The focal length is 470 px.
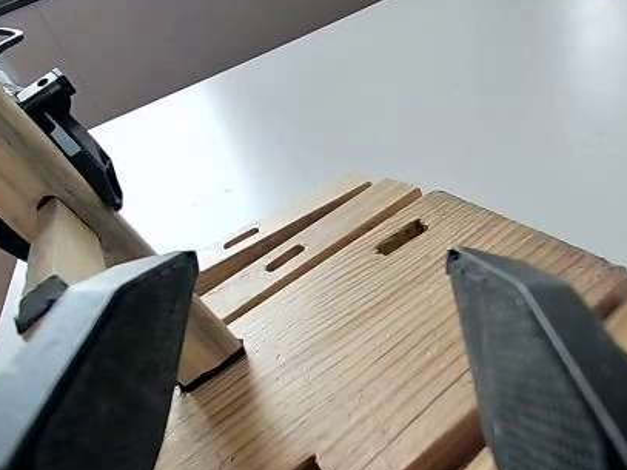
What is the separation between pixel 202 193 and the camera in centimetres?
48.2

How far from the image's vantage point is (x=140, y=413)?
0.08m

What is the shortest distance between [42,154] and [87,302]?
6.08 inches

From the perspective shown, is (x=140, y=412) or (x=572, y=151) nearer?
(x=140, y=412)

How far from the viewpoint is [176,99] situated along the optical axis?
0.79 meters

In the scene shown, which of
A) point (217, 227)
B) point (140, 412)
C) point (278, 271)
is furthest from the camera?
point (217, 227)

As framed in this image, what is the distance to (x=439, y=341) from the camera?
19.7 centimetres

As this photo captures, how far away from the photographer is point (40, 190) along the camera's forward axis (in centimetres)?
20.0

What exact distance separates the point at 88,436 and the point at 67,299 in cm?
2.1

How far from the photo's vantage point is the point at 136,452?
7.4cm

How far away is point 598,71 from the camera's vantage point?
1.302ft

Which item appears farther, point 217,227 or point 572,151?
point 217,227

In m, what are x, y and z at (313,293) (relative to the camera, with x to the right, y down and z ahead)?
(0.000, 0.032, 0.253)

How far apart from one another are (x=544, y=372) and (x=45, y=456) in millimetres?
63

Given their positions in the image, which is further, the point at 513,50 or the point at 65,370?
the point at 513,50

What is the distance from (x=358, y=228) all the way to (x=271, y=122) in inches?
12.42

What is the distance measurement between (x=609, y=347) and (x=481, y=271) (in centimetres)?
2.6

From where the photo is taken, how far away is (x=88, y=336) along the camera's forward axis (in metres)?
0.07

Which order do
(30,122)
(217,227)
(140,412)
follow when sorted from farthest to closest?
(217,227)
(30,122)
(140,412)

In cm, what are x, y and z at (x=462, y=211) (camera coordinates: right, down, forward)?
(8.7, -1.3, 26.6)

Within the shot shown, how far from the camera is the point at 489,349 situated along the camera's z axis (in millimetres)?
80

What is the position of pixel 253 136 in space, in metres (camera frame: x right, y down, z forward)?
(-0.070, -0.116, 0.555)

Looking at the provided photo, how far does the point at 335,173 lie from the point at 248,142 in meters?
0.17
